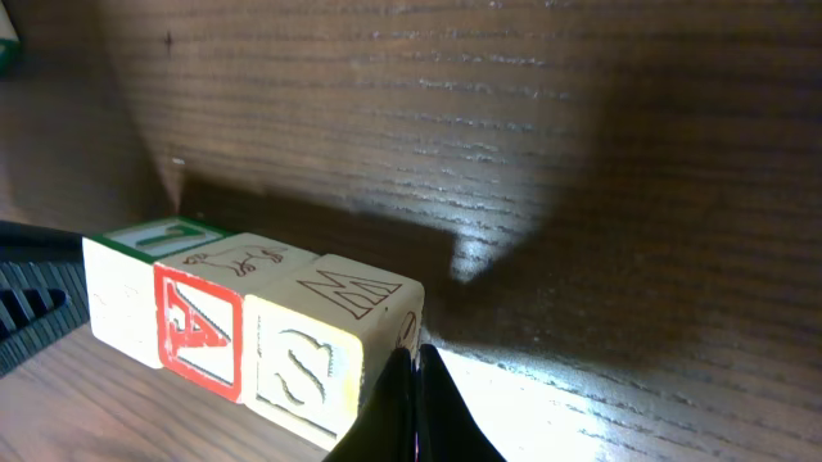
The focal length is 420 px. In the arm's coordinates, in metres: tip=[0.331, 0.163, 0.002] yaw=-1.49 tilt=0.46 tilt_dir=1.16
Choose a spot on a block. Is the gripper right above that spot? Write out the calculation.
Block: pixel (335, 315)
Spot straight below the gripper: (429, 353)
Gap right in the picture ≈ -0.012 m
Gap up in the picture ≈ 0.019 m
Picture right, in the arm's axes = (cos(yaw), sin(yaw)) = (cos(-1.49), sin(-1.49)) = (0.081, -0.997)
Picture up, in the arm's axes = (-sin(yaw), cos(yaw)) = (0.997, 0.081)
Move = gap right × picture right + gap up × picture up = -0.012 × (0.081, -0.997) + 0.019 × (0.997, 0.081) = (0.018, 0.014) m
Goal = tip + move = (0.331, 0.163) + (0.018, 0.014) = (0.349, 0.177) m
Distance to move = √(0.018² + 0.014²) = 0.023 m
Lined up (within 0.02 m)? 0.023 ≥ 0.02, so no
